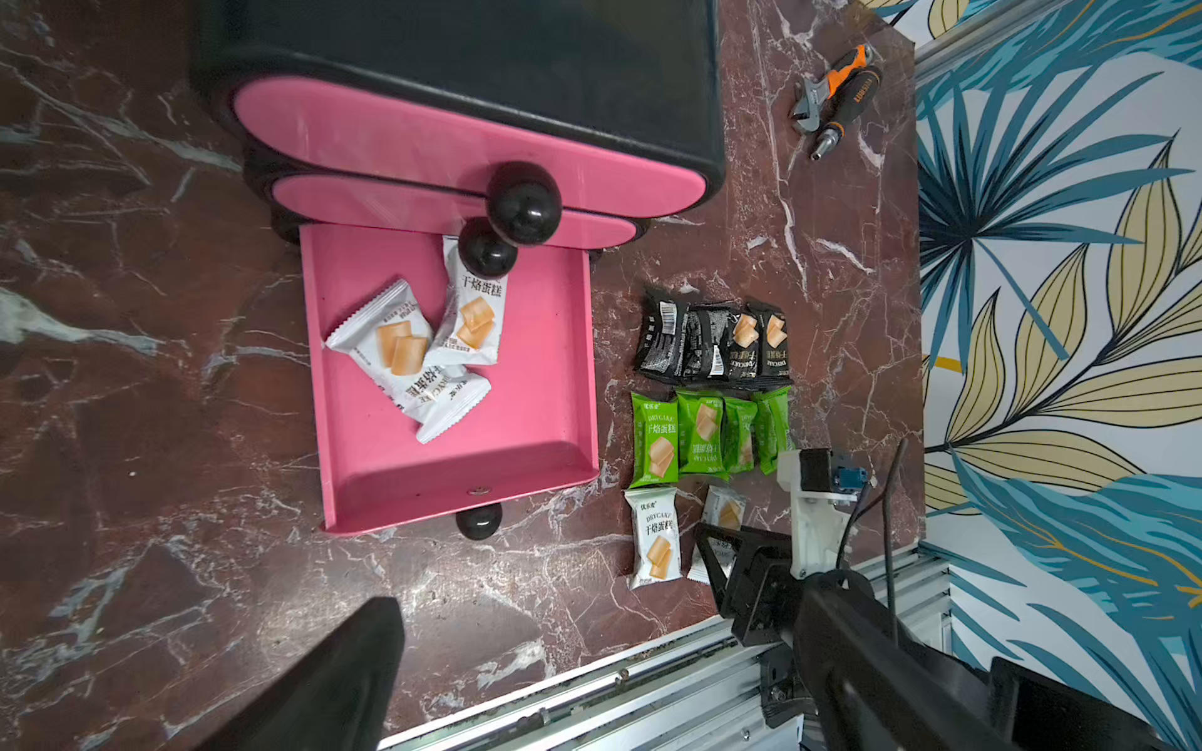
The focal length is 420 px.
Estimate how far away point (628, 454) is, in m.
0.374
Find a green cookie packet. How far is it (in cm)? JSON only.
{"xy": [698, 420], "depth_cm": 39.0}
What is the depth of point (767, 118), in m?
0.476
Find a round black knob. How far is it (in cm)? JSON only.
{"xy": [523, 191], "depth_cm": 16.0}
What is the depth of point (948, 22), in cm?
62.0
